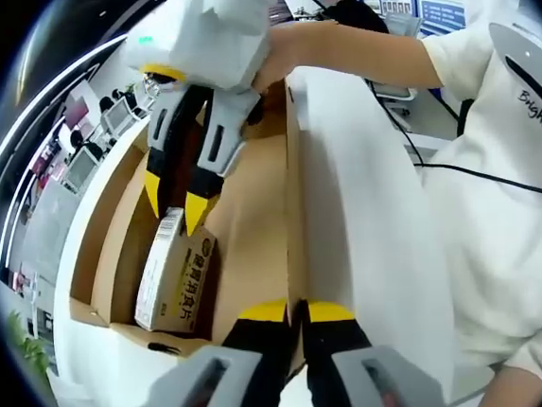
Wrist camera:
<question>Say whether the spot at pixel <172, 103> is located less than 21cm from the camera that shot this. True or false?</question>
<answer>True</answer>
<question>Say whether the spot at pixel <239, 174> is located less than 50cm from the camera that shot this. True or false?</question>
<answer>True</answer>
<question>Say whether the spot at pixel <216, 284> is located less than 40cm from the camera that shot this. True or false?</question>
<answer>True</answer>
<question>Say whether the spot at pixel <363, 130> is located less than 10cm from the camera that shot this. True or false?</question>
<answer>False</answer>
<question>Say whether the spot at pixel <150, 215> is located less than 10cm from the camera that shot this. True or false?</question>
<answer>False</answer>
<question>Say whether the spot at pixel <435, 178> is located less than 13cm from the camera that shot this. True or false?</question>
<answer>False</answer>
